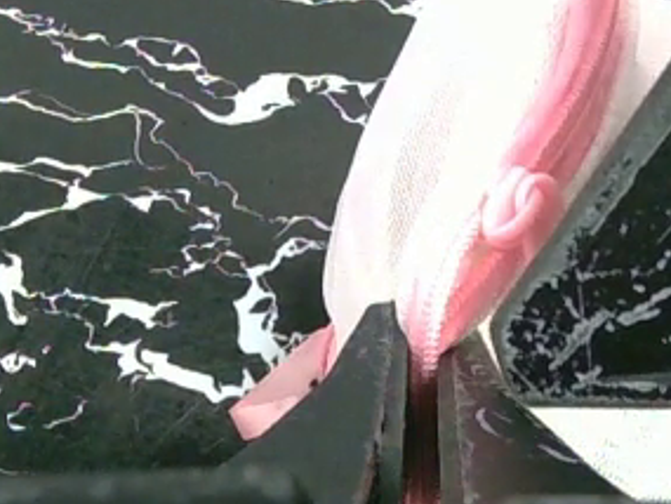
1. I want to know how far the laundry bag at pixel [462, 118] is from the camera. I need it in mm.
About 154 millimetres
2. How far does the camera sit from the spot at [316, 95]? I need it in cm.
About 33.3 centimetres
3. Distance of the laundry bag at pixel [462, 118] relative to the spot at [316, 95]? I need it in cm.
About 18.4 centimetres
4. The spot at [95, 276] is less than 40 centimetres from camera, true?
Yep
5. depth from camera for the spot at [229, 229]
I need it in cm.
About 31.5 centimetres
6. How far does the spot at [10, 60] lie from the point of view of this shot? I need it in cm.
About 32.5 centimetres
